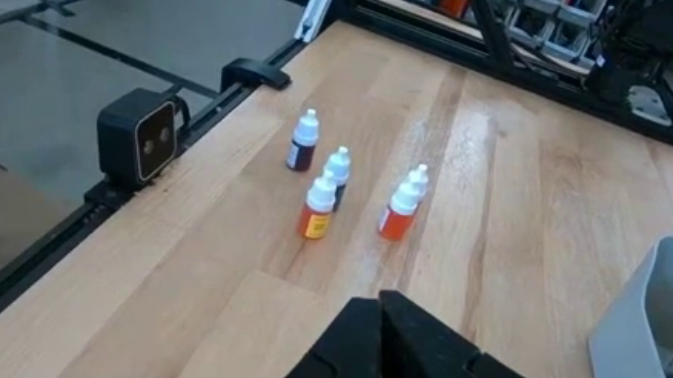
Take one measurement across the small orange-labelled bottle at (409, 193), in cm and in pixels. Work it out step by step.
Real size: about 5.5 cm
Endpoints: (387, 239), (423, 166)
Size in the image = sqrt((423 - 387)^2 + (239 - 166)^2) = 81 px
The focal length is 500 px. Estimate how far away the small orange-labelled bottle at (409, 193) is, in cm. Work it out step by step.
Distance = focal length * real size / size in the image = 500 * 5.5 / 81 = 34.0 cm
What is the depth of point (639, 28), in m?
0.55
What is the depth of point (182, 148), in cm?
36.9
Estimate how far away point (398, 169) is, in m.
0.42
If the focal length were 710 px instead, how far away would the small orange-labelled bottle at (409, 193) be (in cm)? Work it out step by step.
Distance = focal length * real size / size in the image = 710 * 5.5 / 81 = 48.2 cm
